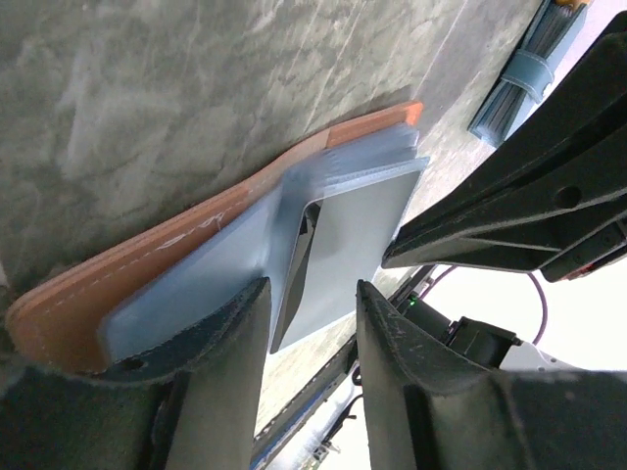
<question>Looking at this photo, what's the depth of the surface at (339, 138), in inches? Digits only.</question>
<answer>5.9</answer>
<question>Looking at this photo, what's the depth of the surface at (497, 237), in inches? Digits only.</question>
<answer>7.2</answer>
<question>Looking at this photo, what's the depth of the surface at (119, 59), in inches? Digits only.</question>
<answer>2.8</answer>
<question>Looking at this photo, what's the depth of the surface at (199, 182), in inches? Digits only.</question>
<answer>4.2</answer>
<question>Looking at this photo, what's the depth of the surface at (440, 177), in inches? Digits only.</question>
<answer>13.0</answer>
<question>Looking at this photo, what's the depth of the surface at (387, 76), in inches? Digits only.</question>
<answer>6.1</answer>
